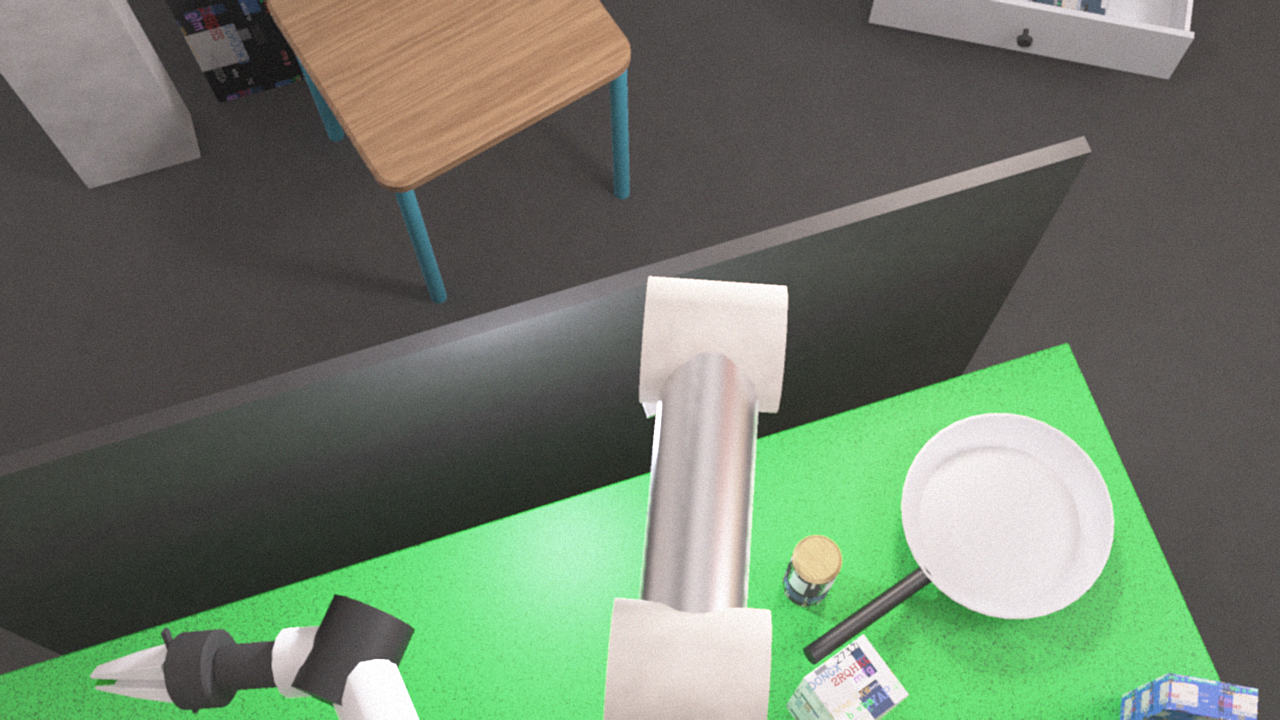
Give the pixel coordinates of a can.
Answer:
(812, 570)

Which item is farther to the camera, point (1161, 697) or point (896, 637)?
point (896, 637)

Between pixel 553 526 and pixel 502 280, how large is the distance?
98.2cm

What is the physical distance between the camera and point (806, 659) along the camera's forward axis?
1698mm

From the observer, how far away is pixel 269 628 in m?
1.712

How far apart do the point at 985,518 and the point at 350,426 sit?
2.415ft

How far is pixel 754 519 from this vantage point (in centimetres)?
175.5

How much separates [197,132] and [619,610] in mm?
1971

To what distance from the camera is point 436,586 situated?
1.728m

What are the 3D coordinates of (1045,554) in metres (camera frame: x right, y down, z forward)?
(0.466, 0.224, 1.735)

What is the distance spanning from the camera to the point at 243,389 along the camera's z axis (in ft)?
5.062

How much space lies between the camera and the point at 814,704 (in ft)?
4.976

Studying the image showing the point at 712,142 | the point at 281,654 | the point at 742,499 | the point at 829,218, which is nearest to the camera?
the point at 742,499

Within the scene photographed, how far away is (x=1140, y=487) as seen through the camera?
2.529 meters

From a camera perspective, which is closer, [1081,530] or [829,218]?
[829,218]

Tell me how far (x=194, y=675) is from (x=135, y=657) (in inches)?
3.69

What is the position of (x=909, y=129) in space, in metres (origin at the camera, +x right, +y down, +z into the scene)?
(0.494, -0.423, 2.767)

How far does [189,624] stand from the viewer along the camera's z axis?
67.49 inches
